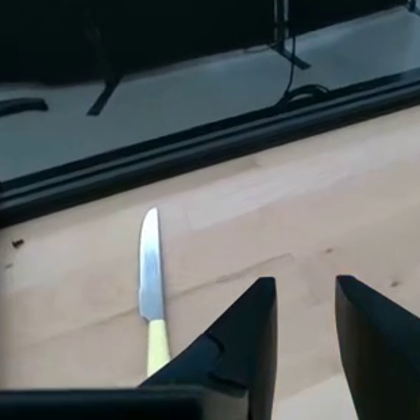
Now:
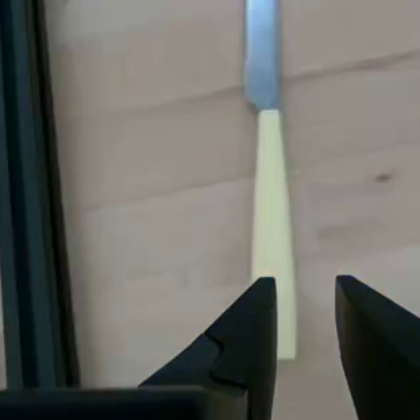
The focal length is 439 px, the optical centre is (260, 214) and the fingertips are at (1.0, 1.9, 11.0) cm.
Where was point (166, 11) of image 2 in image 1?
[82, 264]
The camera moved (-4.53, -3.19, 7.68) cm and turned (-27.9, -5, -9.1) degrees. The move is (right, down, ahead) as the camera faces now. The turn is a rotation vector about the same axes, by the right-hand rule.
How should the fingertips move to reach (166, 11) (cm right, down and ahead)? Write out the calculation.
Same point in image 1: (82, 264)
Lens distortion: small
With the camera's turn undone = (82, 264) rotated by (27.9, 5, 9.1) degrees = (125, 16)
Shift in x = 125 - 166 = -41 px
Pixels from centre = 125 - 260 = -135 px
Depth = (focal length · move right - pixels from centre · move ahead) / shift = (439 · (-4.53) - (-135) · 7.68) / (-41) = (-1988.67 - (-1036.8)) / (-41) = -951.87 / (-41) = 23.2 cm
Right of the camera = (x - centre x) · depth / focal length = (166 - 260) · 23.2 / 439 = -5.0 cm
Down from the camera = (y - centre y) · depth / focal length = (11 - 214) · 23.2 / 439 = -10.7 cm
Offset = (right, down, depth) - fingertips = (-5.0, -10.7, 23.2) - (1.0, 1.9, 11.0) = (-6.0, -12.6, 12.2) cm
Between the fingers? no
